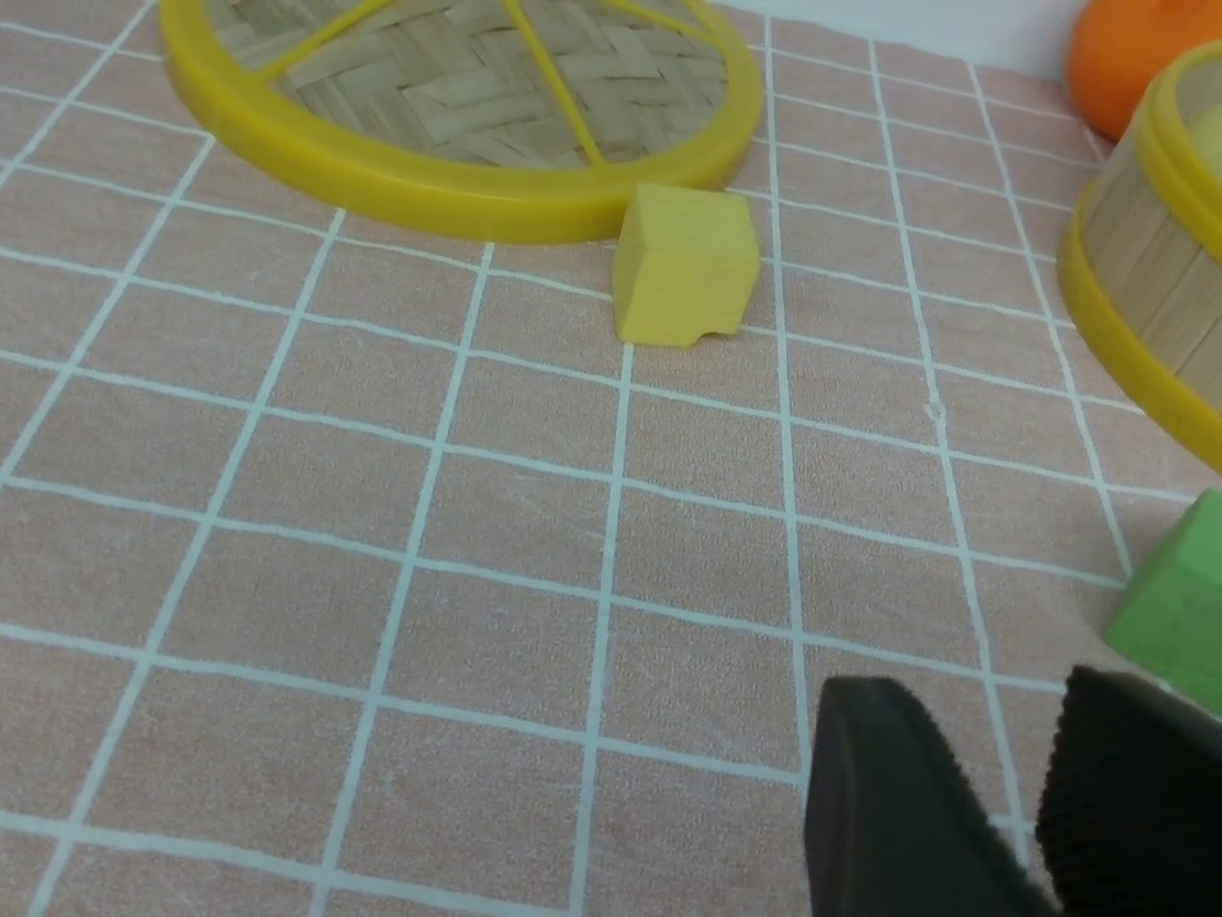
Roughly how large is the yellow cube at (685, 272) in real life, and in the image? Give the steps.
True size ≈ 4.7 cm
Edges: (678, 347), (694, 189)
Size in the image = √((694 − 678)² + (347 − 189)²) = 159 px
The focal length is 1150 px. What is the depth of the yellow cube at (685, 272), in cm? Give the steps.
Distance = focal length × true size ÷ size in the image = 1150 × 4.7 ÷ 159 = 34.0 cm
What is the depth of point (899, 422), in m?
0.344
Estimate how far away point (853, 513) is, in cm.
31.3
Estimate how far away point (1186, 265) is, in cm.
34.9
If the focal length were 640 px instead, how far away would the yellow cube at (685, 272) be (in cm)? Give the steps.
Distance = focal length × true size ÷ size in the image = 640 × 4.7 ÷ 159 = 18.9 cm
